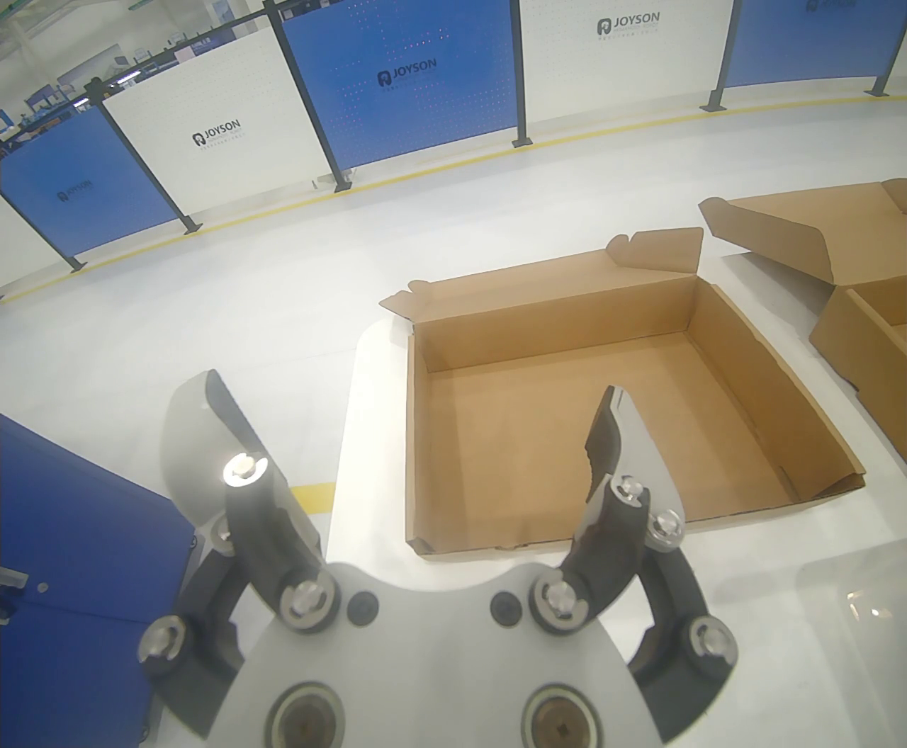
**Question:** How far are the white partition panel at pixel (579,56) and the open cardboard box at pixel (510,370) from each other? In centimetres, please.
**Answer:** ~295.2 centimetres

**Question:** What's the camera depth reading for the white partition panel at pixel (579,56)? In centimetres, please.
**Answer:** It's about 218.9 centimetres away.

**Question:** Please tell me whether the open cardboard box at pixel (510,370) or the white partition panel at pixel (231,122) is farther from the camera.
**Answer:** The white partition panel is further.

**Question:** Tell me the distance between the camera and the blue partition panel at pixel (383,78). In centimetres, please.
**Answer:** Depth: 227.8 centimetres.

